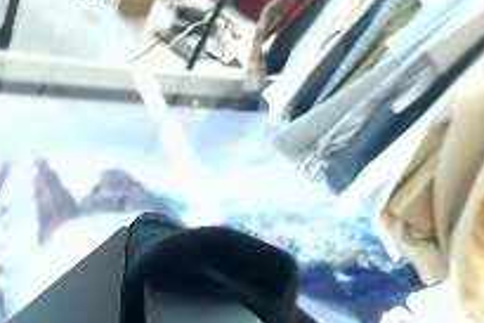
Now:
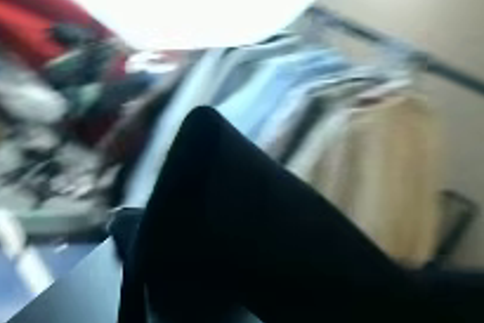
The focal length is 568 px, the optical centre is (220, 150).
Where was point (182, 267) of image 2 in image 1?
on the gripper
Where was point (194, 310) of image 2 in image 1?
on the gripper
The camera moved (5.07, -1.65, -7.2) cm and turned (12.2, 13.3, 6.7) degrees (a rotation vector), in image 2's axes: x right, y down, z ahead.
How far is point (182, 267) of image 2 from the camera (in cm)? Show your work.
Same point in image 1: it moves with the camera, so can't triangulate
Depth ≈ 12.9 cm
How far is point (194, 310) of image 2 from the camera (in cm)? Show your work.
Same point in image 1: it moves with the camera, so can't triangulate
Depth ≈ 10.8 cm
